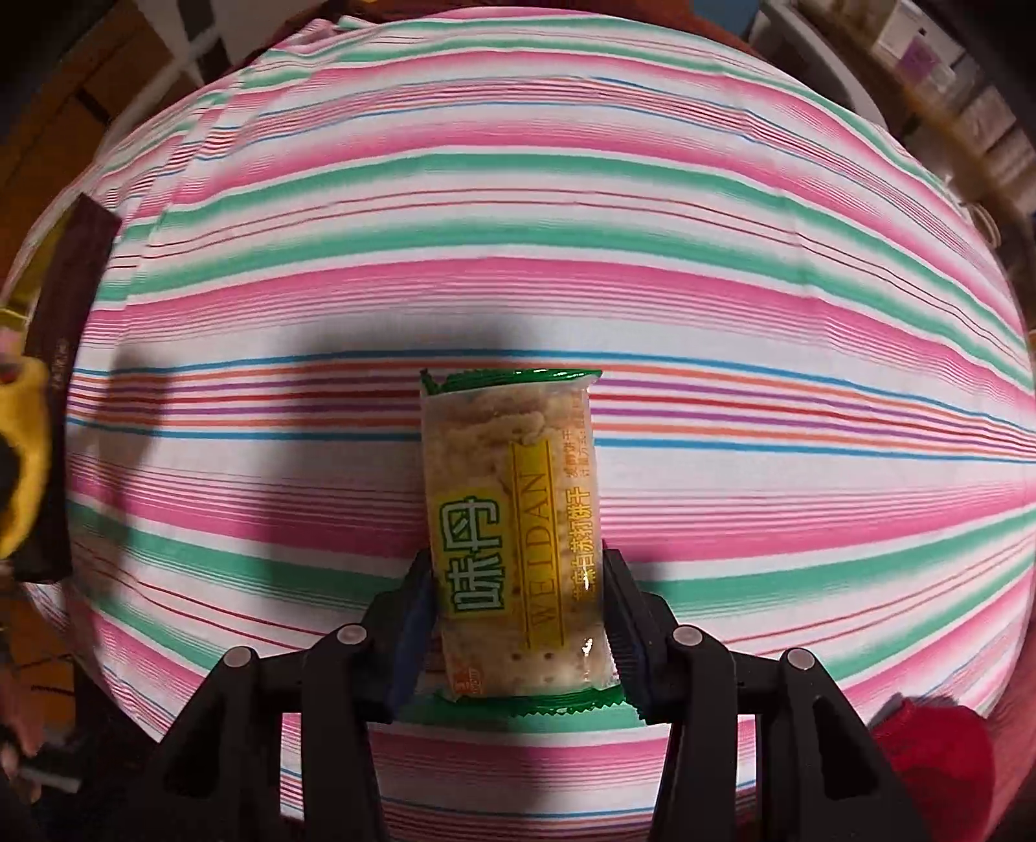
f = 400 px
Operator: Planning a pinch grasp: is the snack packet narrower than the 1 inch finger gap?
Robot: Nope
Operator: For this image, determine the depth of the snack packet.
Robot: 4.1 inches
